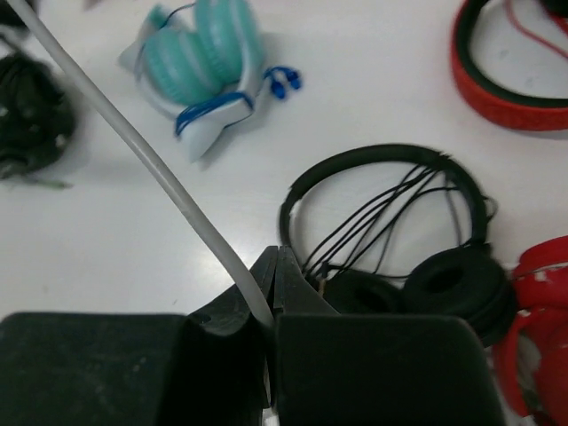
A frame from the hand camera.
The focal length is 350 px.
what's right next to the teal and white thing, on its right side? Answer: a small bright blue object
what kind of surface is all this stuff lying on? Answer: it's all on a smooth, shiny white surface.
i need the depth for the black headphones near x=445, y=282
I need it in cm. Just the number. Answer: 22.4
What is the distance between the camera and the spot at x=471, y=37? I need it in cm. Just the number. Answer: 29.8
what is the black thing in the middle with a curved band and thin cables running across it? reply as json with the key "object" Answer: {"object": "headphones"}
